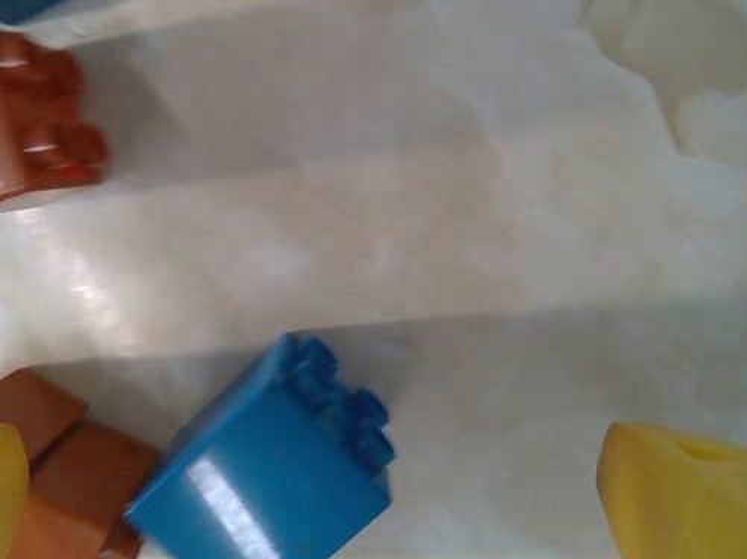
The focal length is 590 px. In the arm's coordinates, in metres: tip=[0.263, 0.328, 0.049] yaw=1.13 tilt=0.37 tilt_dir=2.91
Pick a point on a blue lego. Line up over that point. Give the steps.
Blue lego: at (272, 479)
Where the gripper would land: (318, 428)
Offset right in the image ≈ -0.009 m
Offset up in the image ≈ -0.010 m
Image right, in the arm's axes = (cos(yaw), sin(yaw)) = (cos(1.13), sin(1.13)) = (0.427, 0.904)
Image up, in the arm's axes = (-sin(yaw), cos(yaw)) = (-0.904, 0.427)
Move = offset right * image right + offset up * image up = -0.009 * (0.427, 0.904) + (-0.010) * (-0.904, 0.427) = (0.005, -0.012) m
New position = tip + move = (0.263, 0.328) + (0.005, -0.012) = (0.268, 0.316) m
Distance to move = sqrt(0.005^2 + (-0.012)^2) = 0.013 m
Already lined up (within 0.02 m)? 0.013 < 0.02, so yes
